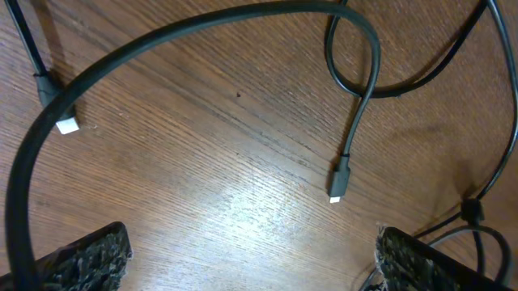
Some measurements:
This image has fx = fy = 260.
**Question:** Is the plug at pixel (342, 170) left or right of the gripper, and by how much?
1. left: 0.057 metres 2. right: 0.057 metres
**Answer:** 2.

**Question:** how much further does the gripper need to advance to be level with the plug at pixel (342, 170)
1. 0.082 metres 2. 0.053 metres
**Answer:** 1.

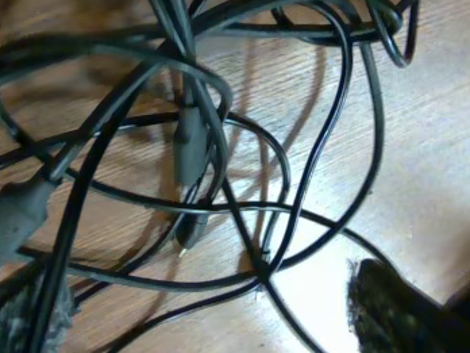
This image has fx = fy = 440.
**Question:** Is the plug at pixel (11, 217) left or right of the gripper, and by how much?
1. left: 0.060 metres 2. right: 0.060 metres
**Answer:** 1.

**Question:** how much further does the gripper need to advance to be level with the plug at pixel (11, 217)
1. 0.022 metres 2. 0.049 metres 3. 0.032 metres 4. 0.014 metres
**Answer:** 3.

